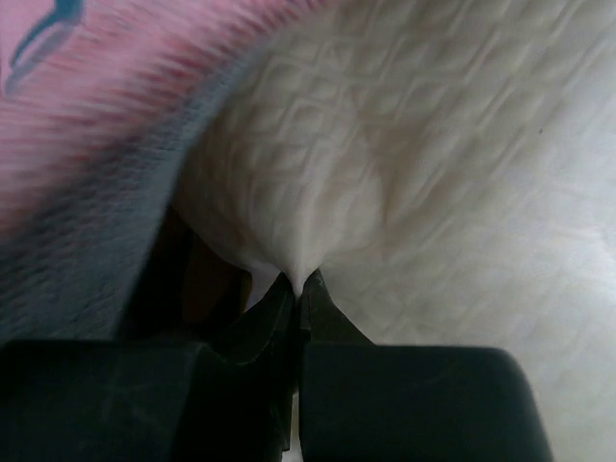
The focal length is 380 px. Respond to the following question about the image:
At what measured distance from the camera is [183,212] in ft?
0.47

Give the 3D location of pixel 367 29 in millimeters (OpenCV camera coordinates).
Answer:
(16, -62, 117)

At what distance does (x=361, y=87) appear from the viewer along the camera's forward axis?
4.81 inches

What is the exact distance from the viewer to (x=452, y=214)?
126 millimetres

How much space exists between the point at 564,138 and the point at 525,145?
0.01 meters

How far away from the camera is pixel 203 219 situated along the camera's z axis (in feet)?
0.46

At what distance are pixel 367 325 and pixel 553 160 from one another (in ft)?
0.28

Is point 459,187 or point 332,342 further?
point 459,187

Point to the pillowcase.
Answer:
[96, 96]

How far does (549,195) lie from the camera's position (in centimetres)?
12.4

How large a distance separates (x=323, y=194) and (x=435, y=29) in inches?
2.41

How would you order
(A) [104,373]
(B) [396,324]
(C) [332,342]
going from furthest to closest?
1. (B) [396,324]
2. (C) [332,342]
3. (A) [104,373]

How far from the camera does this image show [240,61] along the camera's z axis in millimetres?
116

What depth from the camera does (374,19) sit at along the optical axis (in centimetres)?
11.6

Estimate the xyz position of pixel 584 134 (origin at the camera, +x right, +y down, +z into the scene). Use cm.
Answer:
(8.4, -3.0, 11.7)

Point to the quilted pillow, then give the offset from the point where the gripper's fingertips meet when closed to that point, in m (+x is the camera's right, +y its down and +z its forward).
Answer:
(433, 173), offset (0.044, -0.037, -0.025)

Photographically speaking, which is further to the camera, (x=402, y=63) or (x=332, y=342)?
(x=402, y=63)

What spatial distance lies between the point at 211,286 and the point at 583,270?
13.8 cm

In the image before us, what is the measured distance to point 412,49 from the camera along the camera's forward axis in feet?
0.38
